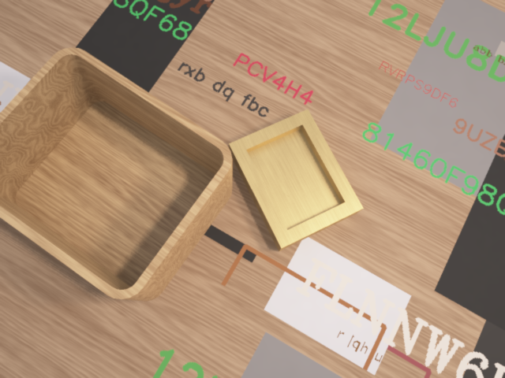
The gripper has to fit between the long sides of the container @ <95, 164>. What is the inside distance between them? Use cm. 9.3 cm
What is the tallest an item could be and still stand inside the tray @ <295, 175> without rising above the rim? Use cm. 0.8 cm
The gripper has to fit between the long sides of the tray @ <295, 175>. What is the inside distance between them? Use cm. 4.3 cm
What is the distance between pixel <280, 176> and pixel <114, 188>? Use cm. 11.4 cm
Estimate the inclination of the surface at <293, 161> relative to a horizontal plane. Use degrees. 0°
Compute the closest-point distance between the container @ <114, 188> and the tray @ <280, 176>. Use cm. 0.9 cm
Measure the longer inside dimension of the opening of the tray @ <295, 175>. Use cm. 6.1 cm
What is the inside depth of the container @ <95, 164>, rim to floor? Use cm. 6.1 cm
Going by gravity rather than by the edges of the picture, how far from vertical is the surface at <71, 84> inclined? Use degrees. 0°
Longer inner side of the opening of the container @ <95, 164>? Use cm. 11.5 cm
